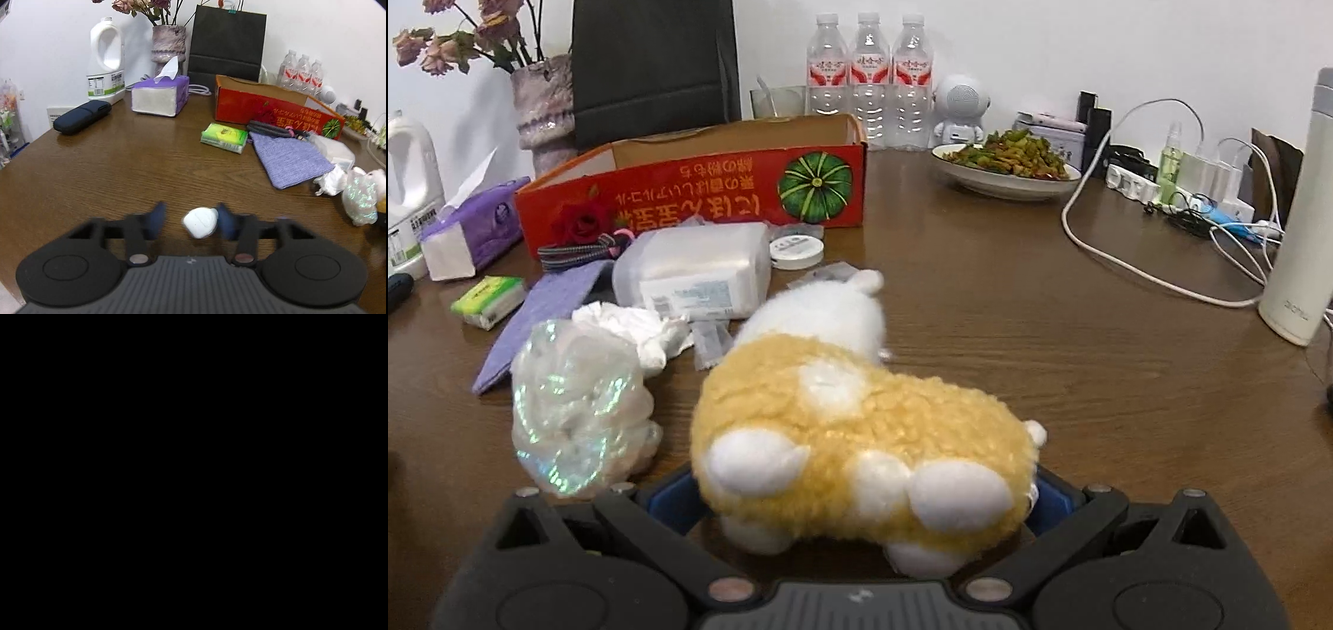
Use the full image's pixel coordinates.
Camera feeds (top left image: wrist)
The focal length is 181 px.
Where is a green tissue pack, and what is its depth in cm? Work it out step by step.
Pixel: (224, 138)
Edge pixels: (202, 131), (245, 143)
Size in pixels = √((245 − 202)² + (143 − 131)²) = 45 px
Actual size ≈ 6.9 cm
Distance from the camera = focal length × actual size / size in pixels = 181 × 6.9 / 45 = 27.8 cm
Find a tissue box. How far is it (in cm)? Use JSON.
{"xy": [160, 96], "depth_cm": 34.4}
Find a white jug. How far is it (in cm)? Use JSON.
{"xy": [106, 60], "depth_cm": 38.1}
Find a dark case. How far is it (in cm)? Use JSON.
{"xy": [82, 117], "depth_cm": 29.5}
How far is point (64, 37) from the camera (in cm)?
63.0
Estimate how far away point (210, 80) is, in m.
0.59
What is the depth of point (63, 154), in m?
0.24
